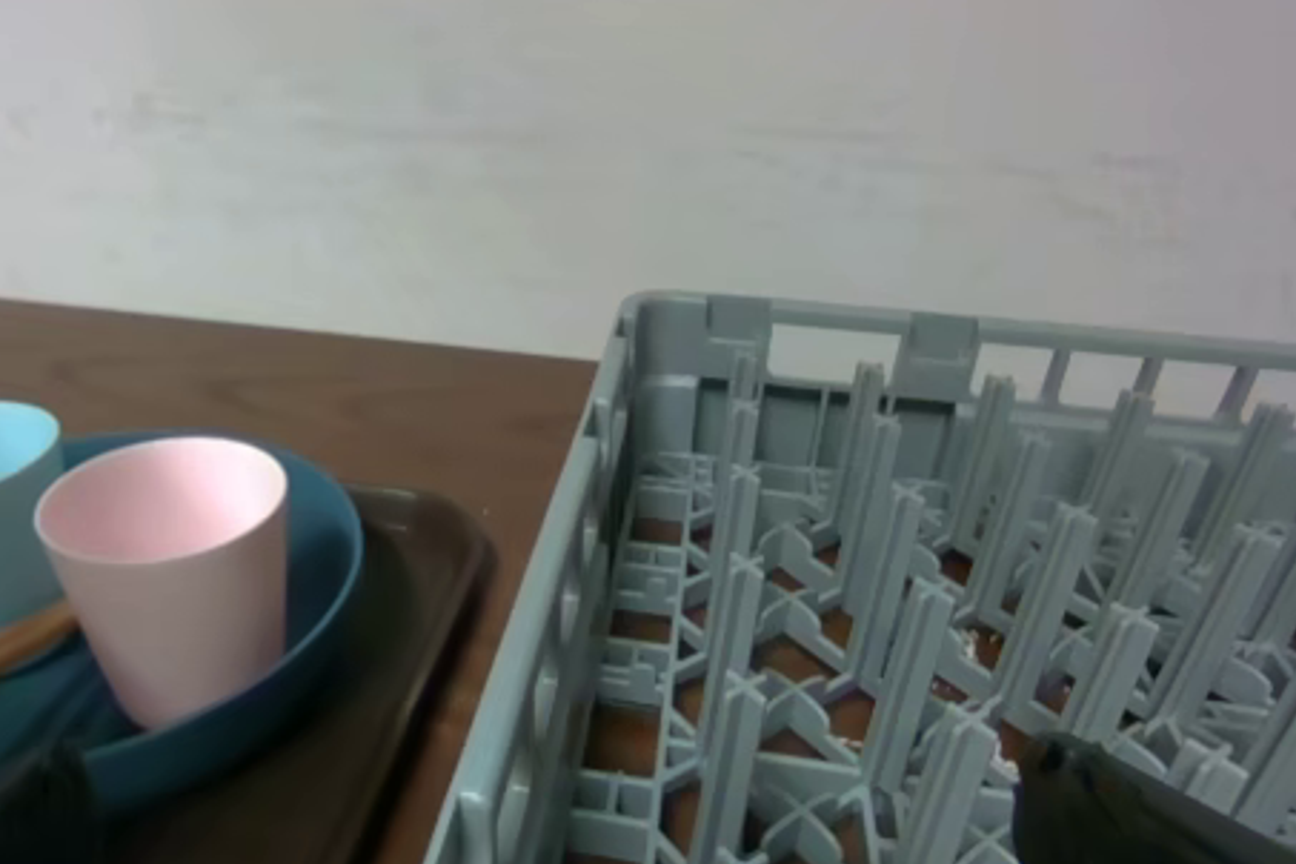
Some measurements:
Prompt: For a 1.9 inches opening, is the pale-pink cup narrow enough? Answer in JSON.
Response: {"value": false}

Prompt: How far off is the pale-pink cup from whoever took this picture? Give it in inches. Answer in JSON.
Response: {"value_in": 12.8}

